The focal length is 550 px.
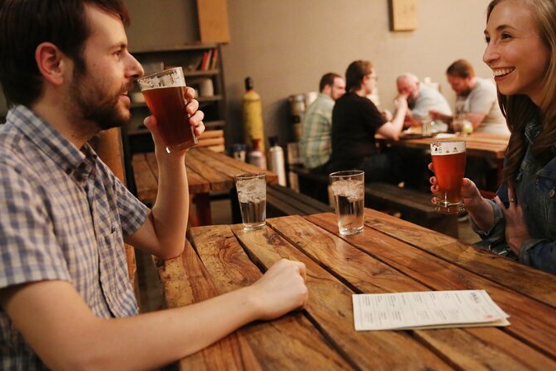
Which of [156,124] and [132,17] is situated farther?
[132,17]

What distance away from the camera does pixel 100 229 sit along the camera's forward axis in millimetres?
1262

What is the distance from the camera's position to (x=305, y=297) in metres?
1.12

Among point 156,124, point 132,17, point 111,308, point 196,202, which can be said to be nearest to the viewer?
point 111,308

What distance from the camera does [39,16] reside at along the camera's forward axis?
3.66ft

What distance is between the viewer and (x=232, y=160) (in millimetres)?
4303

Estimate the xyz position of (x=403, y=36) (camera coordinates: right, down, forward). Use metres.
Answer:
(1.79, -2.13, 7.91)

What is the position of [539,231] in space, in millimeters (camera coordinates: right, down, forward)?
(791, 138, 1680)

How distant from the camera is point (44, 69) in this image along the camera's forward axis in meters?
1.13

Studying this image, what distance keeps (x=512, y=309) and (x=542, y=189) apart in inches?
26.9

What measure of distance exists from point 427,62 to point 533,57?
671 centimetres

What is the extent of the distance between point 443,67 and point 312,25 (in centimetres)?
207

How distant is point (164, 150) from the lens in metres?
1.59

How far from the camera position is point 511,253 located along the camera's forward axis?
1.68 meters

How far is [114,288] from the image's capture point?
4.22 feet

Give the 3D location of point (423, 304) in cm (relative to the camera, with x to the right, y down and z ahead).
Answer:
(28, 23, 108)

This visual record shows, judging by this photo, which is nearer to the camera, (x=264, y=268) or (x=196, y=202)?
(x=264, y=268)

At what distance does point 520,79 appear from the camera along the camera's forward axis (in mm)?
1647

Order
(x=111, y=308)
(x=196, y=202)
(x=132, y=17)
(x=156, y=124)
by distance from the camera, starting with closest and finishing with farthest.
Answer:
(x=111, y=308) → (x=156, y=124) → (x=196, y=202) → (x=132, y=17)

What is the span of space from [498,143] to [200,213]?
2267 millimetres

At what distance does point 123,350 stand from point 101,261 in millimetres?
359

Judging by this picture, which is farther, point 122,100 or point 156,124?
point 156,124

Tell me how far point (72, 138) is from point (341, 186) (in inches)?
29.1
